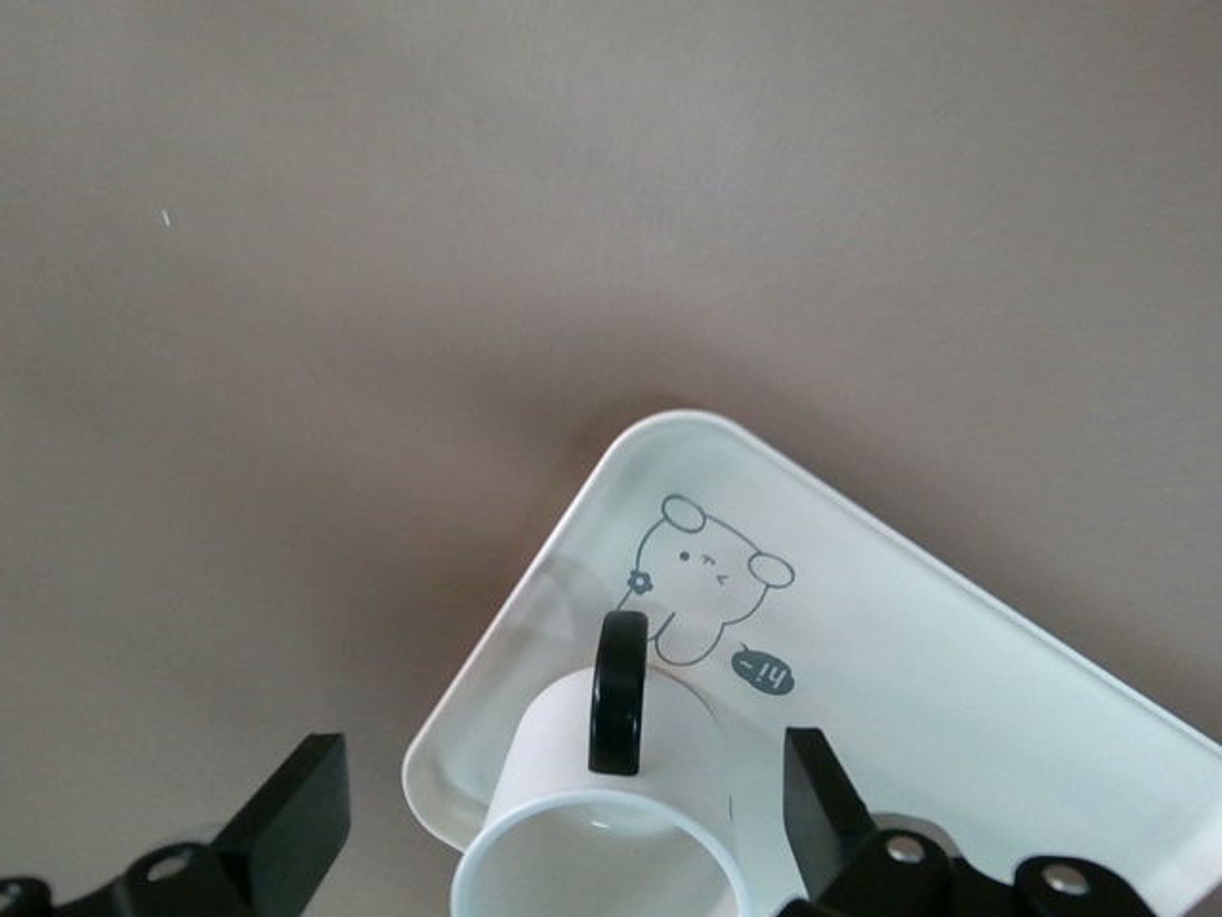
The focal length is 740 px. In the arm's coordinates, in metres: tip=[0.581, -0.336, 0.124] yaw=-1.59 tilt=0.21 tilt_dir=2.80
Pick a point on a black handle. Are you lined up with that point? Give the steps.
Black handle: at (617, 698)
Where the gripper would land: (612, 531)
Error right in the image ≈ 0.006 m
Error up in the image ≈ -0.029 m
Image right, in the arm's axes = (cos(yaw), sin(yaw)) = (cos(-1.59), sin(-1.59)) = (-0.019, -1.000)
Image up, in the arm's axes = (-sin(yaw), cos(yaw)) = (1.000, -0.019)
Move = error right × image right + error up × image up = 0.006 × (-0.019, -1.000) + (-0.029) × (1.000, -0.019) = (-0.029, -0.005) m
Goal = tip + move = (0.581, -0.336) + (-0.029, -0.005) = (0.552, -0.341) m
Distance to move = √((-0.029)² + (-0.005)²) = 0.029 m
Lined up (within 0.02 m)? 0.029 ≥ 0.02, so no
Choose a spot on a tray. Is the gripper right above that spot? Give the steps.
Tray: at (787, 602)
Where the gripper would land: (612, 531)
Error right in the image ≈ 0.069 m
Error up in the image ≈ -0.030 m
Image right, in the arm's axes = (cos(yaw), sin(yaw)) = (cos(-1.59), sin(-1.59)) = (-0.019, -1.000)
Image up, in the arm's axes = (-sin(yaw), cos(yaw)) = (1.000, -0.019)
Move = error right × image right + error up × image up = 0.069 × (-0.019, -1.000) + (-0.030) × (1.000, -0.019) = (-0.031, -0.068) m
Goal = tip + move = (0.581, -0.336) + (-0.031, -0.068) = (0.550, -0.404) m
Distance to move = √((-0.031)² + (-0.068)²) = 0.075 m
Lined up (within 0.02 m)? 0.075 ≥ 0.02, so no
